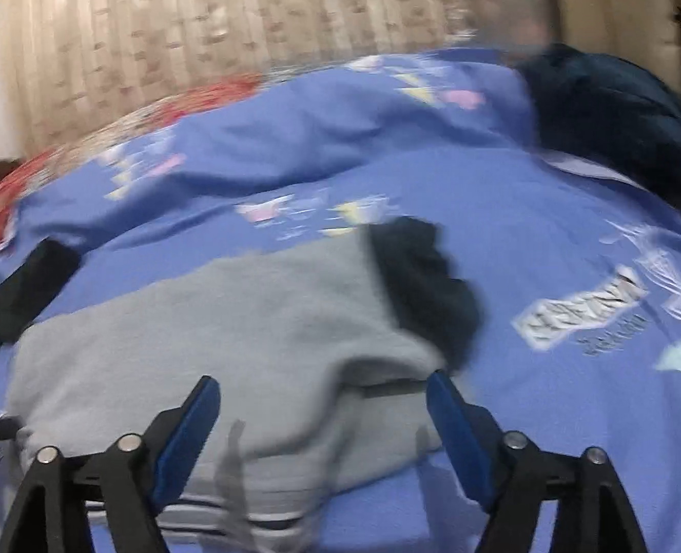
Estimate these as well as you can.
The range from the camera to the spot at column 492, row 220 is 329 mm.
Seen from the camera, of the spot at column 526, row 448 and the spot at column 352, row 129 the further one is the spot at column 352, row 129.
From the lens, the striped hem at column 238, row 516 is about 119 mm away.
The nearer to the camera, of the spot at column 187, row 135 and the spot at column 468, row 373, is the spot at column 468, row 373.
